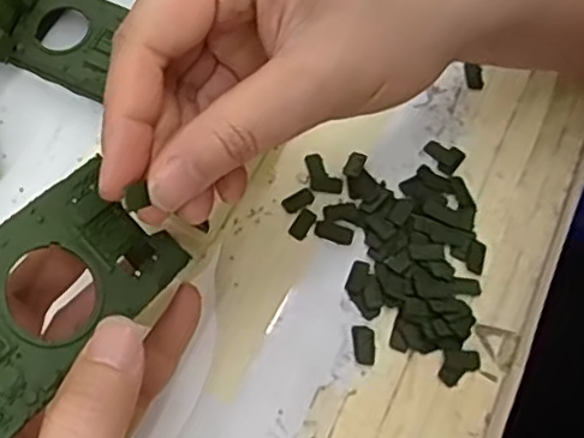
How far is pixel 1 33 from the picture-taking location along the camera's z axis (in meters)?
0.281

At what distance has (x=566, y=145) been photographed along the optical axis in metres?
0.335

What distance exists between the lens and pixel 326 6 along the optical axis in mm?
179

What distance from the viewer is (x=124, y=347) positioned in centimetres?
18.0

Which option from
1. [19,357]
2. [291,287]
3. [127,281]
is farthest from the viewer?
[291,287]

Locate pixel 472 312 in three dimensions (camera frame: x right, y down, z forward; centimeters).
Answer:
(6.9, 3.5, 30.3)

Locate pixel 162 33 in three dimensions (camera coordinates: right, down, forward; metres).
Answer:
(-0.034, -0.050, 0.173)

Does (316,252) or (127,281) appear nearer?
(127,281)

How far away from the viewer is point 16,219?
7.30 inches

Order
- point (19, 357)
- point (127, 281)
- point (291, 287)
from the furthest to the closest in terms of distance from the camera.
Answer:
point (291, 287) → point (127, 281) → point (19, 357)

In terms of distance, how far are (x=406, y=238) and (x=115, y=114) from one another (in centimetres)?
16.6

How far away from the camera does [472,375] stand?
296 mm

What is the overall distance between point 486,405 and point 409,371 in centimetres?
2.9

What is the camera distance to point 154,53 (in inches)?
6.84

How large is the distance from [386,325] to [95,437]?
0.158 meters

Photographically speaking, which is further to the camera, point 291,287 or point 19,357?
point 291,287

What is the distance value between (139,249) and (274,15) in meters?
0.080

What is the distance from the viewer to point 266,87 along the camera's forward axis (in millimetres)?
182

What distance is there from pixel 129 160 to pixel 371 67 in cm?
7.0

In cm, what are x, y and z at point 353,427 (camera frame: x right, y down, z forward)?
(2.0, 7.8, 28.3)

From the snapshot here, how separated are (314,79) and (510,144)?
17.4 centimetres

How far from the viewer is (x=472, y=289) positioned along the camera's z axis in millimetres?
306
